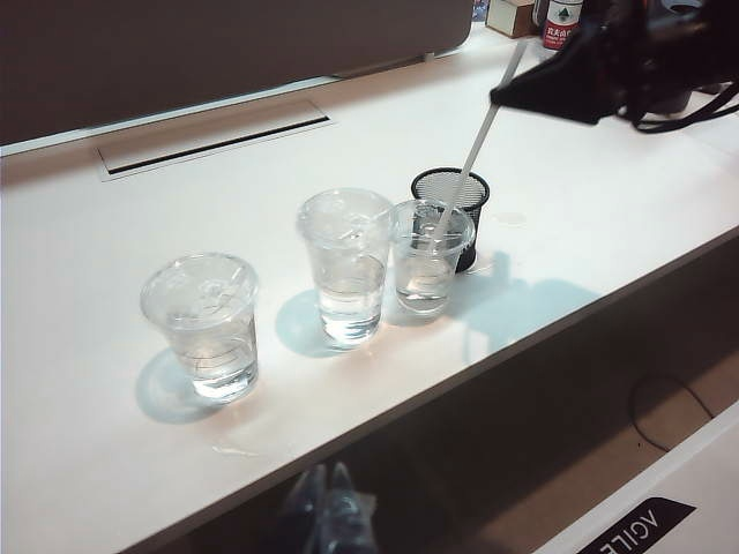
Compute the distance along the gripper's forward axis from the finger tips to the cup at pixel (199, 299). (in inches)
Still 12.3 inches.
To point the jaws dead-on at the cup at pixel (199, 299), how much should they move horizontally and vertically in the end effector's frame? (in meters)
Shift 0.146 meters left and 0.151 meters down.
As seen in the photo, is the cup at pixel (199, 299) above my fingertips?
Yes.
